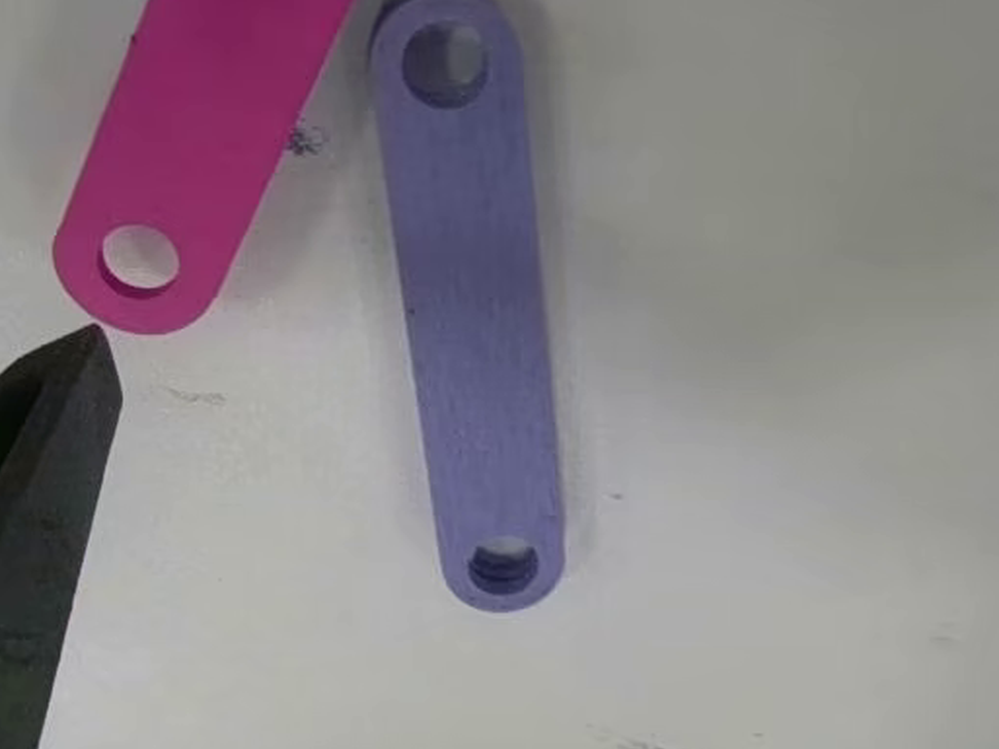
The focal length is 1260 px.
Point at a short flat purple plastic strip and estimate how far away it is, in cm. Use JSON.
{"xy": [472, 302], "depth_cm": 16.1}
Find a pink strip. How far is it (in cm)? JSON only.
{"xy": [254, 28], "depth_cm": 13.7}
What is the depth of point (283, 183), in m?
0.158
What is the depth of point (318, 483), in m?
0.180
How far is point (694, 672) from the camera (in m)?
0.201
